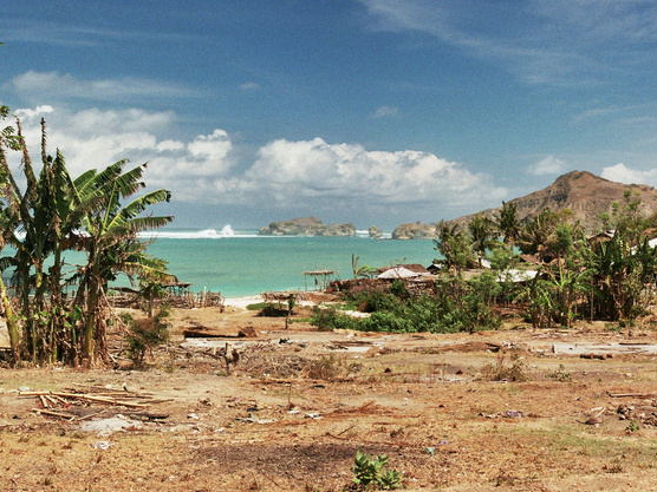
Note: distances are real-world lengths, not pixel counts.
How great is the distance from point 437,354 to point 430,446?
35.7ft

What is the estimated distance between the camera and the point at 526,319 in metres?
28.8

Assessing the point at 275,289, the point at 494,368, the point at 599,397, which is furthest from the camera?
the point at 275,289

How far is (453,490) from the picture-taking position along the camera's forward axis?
873 centimetres

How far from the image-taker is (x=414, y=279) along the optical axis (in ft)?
123

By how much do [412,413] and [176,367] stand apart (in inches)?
298

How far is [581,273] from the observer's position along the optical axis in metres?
27.7

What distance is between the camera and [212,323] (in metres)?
31.0

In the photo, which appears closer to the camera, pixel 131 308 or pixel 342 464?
pixel 342 464

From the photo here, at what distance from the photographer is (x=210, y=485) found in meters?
9.08

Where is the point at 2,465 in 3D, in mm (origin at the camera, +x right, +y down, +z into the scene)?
(-3768, 2553, 9784)

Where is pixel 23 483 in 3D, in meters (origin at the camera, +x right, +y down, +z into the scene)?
(-3.30, 2.57, 9.12)

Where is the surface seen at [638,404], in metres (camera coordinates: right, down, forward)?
(4.91, 2.51, 12.82)

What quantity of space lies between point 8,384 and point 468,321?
1622 cm

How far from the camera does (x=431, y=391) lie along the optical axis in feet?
51.3

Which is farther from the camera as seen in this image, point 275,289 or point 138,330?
point 275,289

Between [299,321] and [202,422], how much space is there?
19.3m

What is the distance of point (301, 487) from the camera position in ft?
29.5

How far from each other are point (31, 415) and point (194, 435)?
9.20 feet

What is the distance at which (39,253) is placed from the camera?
18087mm

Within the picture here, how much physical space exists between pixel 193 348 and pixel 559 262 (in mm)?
15639

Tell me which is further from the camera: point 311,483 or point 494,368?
point 494,368

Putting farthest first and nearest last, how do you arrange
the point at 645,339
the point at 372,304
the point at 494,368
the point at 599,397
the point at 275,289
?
the point at 275,289 > the point at 372,304 > the point at 645,339 > the point at 494,368 > the point at 599,397
